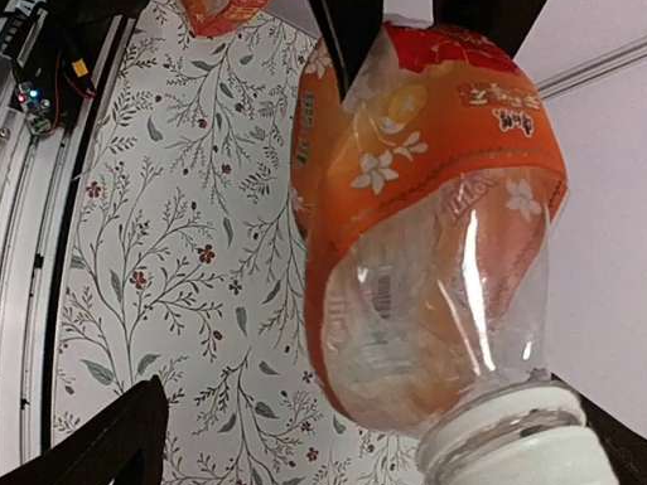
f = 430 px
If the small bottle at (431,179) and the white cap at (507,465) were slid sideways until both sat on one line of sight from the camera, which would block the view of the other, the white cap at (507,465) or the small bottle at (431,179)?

the white cap

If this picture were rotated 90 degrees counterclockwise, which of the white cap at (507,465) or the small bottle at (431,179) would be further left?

the small bottle

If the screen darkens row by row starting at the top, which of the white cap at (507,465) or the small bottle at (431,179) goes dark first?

the small bottle

